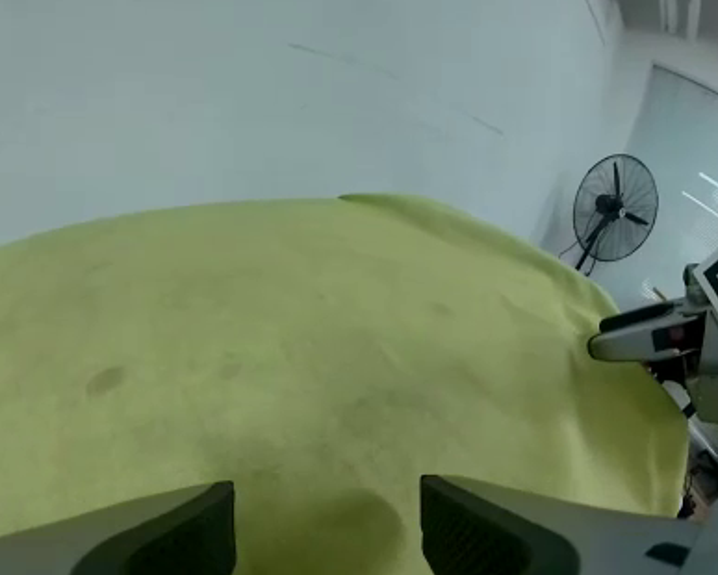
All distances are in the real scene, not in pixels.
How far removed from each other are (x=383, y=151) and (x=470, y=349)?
2.376ft

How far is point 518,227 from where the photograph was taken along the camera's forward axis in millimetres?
1705

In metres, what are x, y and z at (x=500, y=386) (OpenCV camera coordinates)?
(0.106, 0.069, 0.189)

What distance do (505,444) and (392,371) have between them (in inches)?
3.38

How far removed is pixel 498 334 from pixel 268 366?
20.4 centimetres

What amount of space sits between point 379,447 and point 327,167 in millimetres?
703

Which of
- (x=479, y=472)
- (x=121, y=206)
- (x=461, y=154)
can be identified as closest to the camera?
(x=479, y=472)

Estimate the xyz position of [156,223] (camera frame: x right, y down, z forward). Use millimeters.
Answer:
(-253, -93, 311)

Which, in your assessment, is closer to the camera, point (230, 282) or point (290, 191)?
point (230, 282)

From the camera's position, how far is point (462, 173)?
1078 millimetres

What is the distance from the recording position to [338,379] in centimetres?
16.4

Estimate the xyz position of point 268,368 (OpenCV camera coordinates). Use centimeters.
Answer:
(-5.6, 4.8, 16.0)

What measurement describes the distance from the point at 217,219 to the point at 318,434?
0.324 m

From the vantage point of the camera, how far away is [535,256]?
1.416 feet

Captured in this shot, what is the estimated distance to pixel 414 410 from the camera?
15.6 centimetres

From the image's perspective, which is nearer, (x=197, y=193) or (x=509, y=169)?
(x=197, y=193)

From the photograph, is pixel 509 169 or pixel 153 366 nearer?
pixel 153 366

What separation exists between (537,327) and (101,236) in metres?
0.504

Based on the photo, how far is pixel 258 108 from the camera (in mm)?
536

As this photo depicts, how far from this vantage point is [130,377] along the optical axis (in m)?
0.129

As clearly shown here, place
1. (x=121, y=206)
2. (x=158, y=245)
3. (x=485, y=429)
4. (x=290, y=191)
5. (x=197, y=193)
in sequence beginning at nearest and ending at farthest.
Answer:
(x=485, y=429) → (x=158, y=245) → (x=121, y=206) → (x=197, y=193) → (x=290, y=191)

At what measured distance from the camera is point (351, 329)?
206 mm

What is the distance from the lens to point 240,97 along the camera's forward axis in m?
0.502
